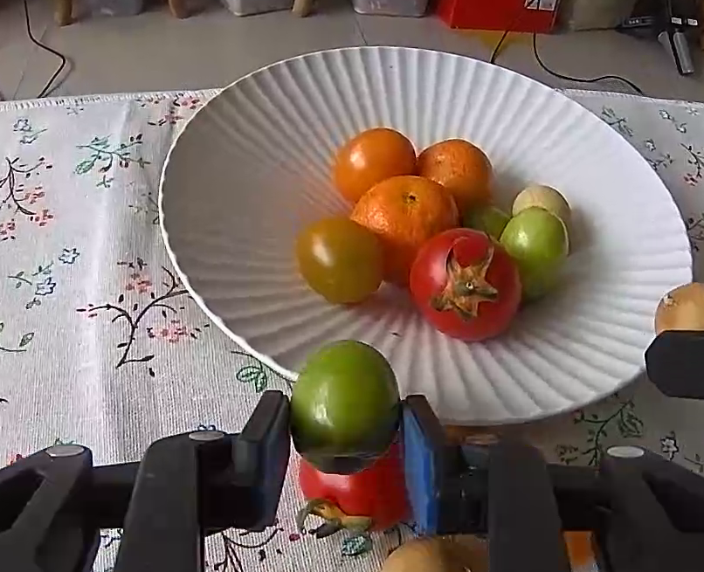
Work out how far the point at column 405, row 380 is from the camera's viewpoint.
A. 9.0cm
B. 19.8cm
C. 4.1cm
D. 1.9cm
B
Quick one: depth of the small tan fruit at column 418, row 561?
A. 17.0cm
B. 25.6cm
A
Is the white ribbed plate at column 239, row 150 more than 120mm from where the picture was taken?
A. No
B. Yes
B
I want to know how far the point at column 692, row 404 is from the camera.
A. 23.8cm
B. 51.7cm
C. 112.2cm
A
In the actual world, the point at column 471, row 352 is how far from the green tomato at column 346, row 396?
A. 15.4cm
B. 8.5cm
B
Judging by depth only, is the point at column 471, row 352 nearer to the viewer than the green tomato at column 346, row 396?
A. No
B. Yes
A
